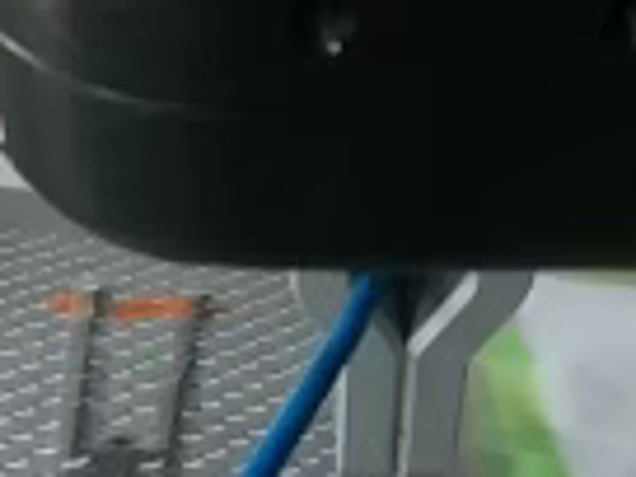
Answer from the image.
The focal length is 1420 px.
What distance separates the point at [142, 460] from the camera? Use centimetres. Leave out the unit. 35.3
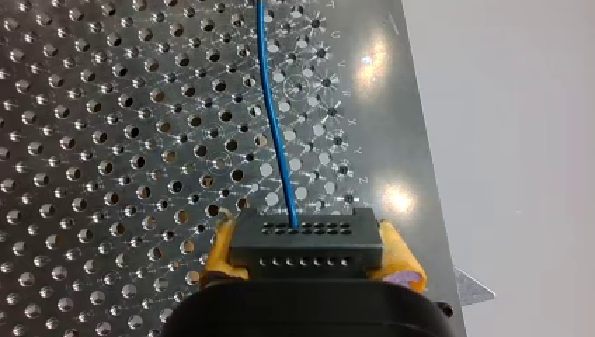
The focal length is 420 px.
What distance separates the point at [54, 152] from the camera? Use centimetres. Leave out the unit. 26.8
